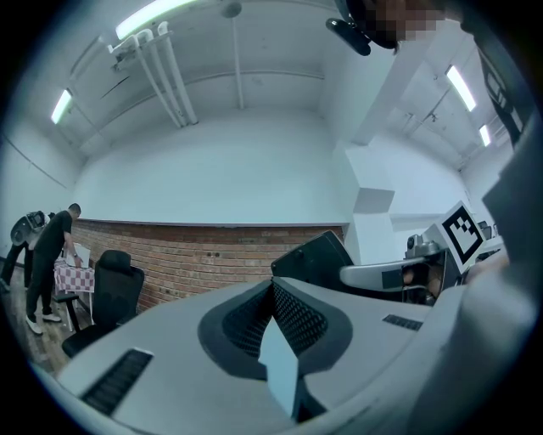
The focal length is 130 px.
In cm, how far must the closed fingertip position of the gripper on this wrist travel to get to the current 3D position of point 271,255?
87.5

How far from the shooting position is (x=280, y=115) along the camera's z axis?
1.371 m

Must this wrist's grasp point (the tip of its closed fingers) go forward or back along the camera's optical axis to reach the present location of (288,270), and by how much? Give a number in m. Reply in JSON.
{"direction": "forward", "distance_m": 0.089}

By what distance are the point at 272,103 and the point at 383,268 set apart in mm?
2053

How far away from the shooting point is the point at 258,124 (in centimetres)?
128.4

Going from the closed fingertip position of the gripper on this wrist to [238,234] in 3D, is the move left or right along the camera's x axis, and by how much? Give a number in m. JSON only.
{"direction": "left", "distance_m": 0.272}

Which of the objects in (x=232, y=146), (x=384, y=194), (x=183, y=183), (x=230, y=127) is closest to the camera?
(x=384, y=194)

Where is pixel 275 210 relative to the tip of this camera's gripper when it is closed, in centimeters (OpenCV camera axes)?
(1.8, -9.0, 82.0)

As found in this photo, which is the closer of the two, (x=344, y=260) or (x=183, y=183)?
(x=344, y=260)

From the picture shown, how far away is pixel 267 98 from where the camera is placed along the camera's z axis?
133.8 cm

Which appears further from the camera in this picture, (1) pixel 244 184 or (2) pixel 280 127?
(2) pixel 280 127

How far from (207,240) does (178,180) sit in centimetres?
61.5

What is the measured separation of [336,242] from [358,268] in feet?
0.162

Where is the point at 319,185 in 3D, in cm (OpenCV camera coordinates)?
(40.1, -25.0, 102.3)

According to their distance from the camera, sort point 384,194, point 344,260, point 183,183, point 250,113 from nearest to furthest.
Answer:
1. point 344,260
2. point 384,194
3. point 183,183
4. point 250,113

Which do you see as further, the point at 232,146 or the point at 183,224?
the point at 232,146

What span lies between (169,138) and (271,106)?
1.425 meters

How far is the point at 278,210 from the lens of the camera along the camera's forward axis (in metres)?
0.931

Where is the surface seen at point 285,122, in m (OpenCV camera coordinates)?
(0.163, -1.100, 1.317)

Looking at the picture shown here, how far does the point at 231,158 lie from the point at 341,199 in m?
1.038

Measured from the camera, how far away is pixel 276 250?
3.154 ft

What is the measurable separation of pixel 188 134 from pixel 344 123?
68.31 inches

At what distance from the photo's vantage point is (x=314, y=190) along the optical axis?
100.2 centimetres

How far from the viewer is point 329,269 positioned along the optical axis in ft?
0.545

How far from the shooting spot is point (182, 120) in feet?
3.923

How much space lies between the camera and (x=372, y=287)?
11.4 cm

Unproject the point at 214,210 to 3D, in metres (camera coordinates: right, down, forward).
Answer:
(-0.433, -0.037, 0.910)
